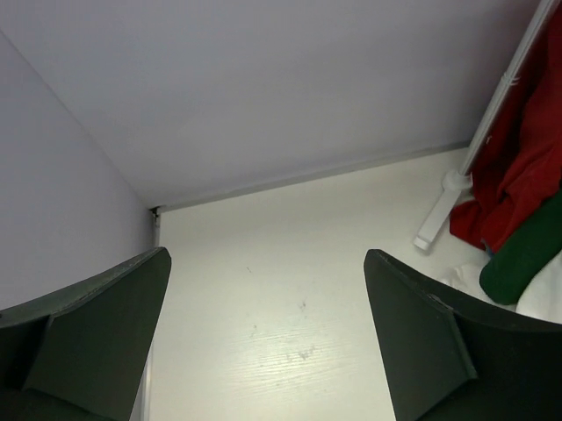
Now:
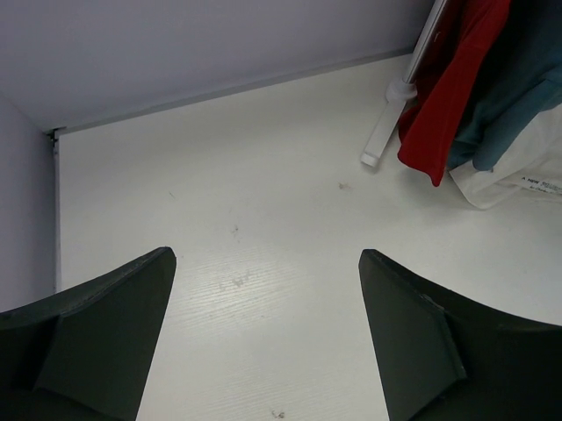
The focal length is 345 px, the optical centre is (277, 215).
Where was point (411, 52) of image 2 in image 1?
[467, 146]
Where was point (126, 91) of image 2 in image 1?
[216, 179]
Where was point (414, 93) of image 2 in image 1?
[470, 184]
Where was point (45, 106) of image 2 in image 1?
[153, 190]
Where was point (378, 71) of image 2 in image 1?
[436, 163]
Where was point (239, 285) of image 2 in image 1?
[304, 358]
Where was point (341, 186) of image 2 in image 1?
hidden
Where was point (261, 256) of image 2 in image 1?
[325, 332]
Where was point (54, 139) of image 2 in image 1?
[156, 215]
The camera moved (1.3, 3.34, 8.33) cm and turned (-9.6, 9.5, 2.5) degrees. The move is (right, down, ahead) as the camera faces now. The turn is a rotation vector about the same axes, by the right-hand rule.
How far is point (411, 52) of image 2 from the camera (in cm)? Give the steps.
Same point in image 1: (467, 146)
Lens distortion: small
Without the rotation = (467, 146) rotated by (9.6, -9.5, -2.5) degrees = (401, 84)
Parallax in y = 84 - 52 = 32 px
Pixels from centre = 84 - 215 = -131 px
Depth = (focal length * move down - pixels from centre * move ahead) / parallax = (345 * 3.34 - (-131) * 8.33) / 32 = (1152.3 - (-1091.23)) / 32 = 2243.53 / 32 = 70.1 cm
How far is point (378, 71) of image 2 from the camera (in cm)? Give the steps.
Same point in image 1: (436, 163)
Lens distortion: small
Without the rotation = (436, 163) rotated by (9.6, -9.5, -2.5) degrees = (372, 101)
Parallax in y = 101 - 71 = 30 px
Pixels from centre = 101 - 215 = -114 px
Depth = (focal length * move down - pixels from centre * move ahead) / parallax = (345 * 3.34 - (-114) * 8.33) / 30 = (1152.3 - (-949.62)) / 30 = 2101.92 / 30 = 70.1 cm
